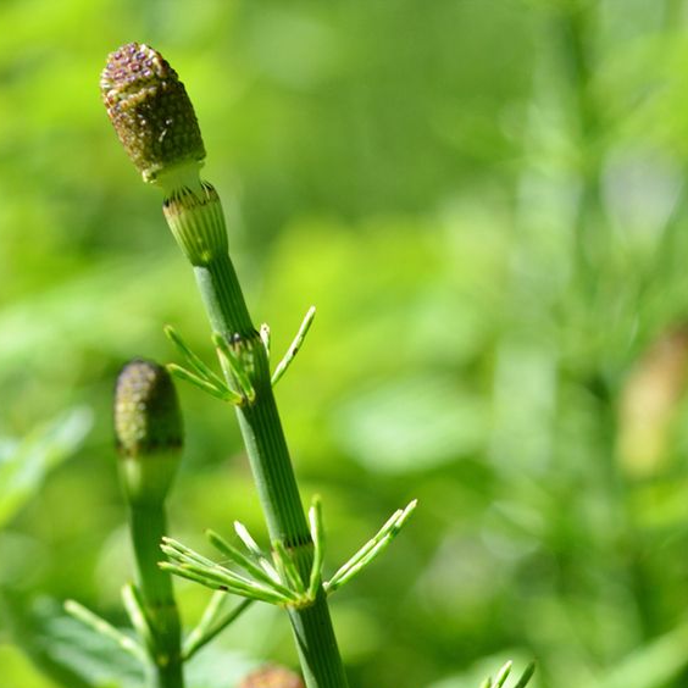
est. length of the plant tip at 146,430: 19 mm
the plant tip at 146,430 width: 9 mm
the horsetail plant at 276,483 camera distance: 292 mm
true distance the horsetail plant at 276,483 to the plant tip at 146,430: 36 mm
